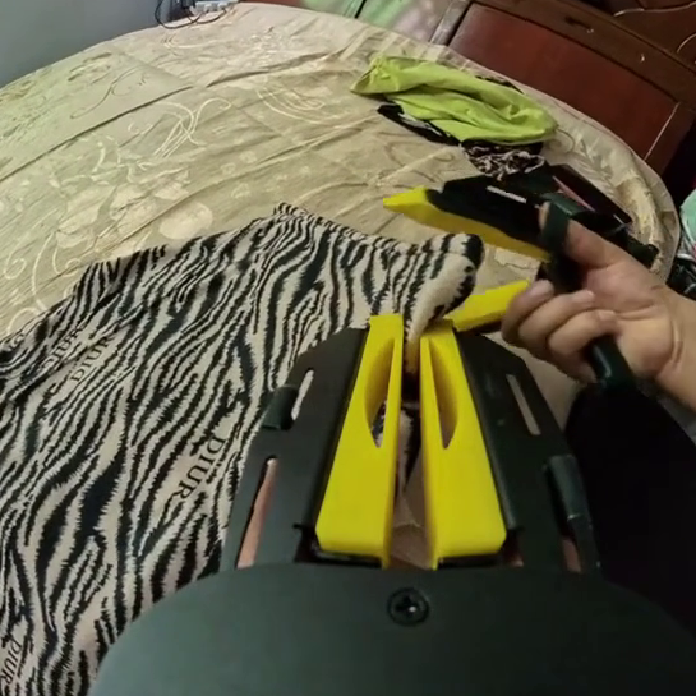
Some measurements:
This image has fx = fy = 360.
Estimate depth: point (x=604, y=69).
~569 mm

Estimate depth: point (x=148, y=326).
~376 mm

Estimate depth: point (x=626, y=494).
~273 mm

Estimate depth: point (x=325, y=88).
~760 mm

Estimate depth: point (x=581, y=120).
~616 mm

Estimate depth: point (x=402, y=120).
~690 mm

